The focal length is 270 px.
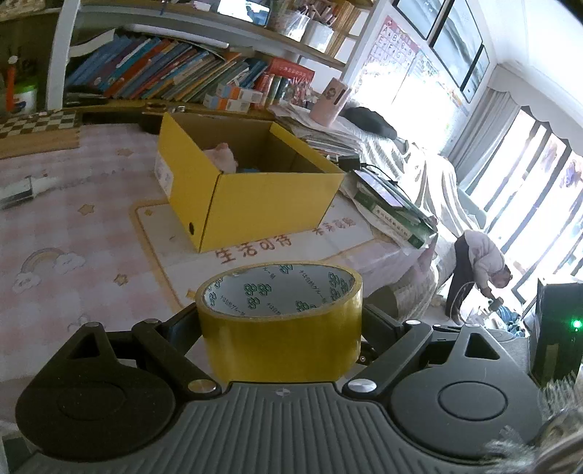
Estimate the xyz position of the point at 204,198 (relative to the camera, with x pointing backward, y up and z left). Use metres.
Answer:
(-0.296, 0.049, 0.087)

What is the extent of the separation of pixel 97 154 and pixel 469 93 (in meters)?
3.322

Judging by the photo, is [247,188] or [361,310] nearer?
[361,310]

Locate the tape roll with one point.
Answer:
(281,321)

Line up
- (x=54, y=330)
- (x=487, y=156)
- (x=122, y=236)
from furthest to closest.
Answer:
(x=487, y=156) > (x=122, y=236) > (x=54, y=330)

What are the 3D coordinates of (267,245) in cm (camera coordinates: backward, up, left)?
(-39.8, -0.5, 2.0)

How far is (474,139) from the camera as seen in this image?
9.028 feet

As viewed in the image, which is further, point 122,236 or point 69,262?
point 122,236

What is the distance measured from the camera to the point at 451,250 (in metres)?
1.652

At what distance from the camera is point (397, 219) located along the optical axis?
1.951 feet

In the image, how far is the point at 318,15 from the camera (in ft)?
2.104

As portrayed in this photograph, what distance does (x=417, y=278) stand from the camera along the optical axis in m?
0.852

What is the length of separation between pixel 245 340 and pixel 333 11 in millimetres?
1048

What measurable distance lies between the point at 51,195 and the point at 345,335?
1.406 ft

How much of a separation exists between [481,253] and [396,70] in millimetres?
1365

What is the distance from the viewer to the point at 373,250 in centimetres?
50.6

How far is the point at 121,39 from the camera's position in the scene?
0.450m

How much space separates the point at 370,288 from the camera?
0.620 meters
